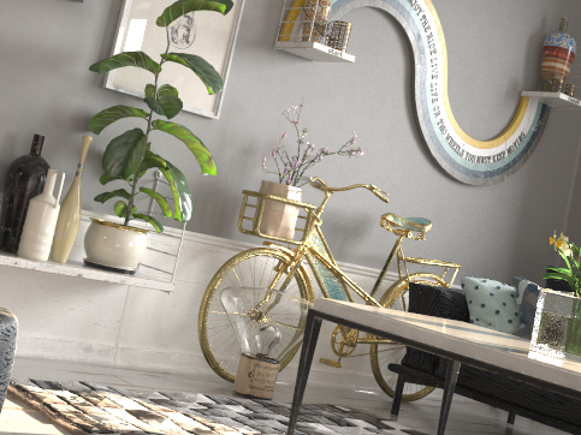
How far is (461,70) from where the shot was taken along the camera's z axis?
557cm

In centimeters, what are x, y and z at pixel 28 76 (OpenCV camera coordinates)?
(-101, -54, 404)

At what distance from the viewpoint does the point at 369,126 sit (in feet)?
17.1

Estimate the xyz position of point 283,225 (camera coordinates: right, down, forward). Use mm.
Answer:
(-32, 31, 4609)

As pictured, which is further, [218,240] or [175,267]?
[218,240]

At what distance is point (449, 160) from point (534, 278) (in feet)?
3.45

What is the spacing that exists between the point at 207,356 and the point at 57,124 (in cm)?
116

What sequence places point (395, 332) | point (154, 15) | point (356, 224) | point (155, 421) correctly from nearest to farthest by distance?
point (395, 332)
point (155, 421)
point (154, 15)
point (356, 224)

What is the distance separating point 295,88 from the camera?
488 cm

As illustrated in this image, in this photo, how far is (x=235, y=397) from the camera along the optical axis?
433cm

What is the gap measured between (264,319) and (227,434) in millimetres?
821

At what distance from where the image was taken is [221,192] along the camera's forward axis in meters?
4.70

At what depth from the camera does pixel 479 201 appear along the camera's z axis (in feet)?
19.0

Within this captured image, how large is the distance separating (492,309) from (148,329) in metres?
1.48

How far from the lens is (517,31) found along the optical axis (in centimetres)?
582

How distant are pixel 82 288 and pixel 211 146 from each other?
2.74 ft

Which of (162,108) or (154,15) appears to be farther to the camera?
(154,15)

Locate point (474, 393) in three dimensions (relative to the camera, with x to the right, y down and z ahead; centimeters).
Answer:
(75, 71, 446)

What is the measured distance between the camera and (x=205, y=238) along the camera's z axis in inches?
183

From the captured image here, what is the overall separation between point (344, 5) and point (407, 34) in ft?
1.44

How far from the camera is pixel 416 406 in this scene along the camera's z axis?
206 inches

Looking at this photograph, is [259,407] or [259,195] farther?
[259,195]

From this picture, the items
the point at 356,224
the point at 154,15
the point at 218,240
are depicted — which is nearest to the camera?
the point at 154,15
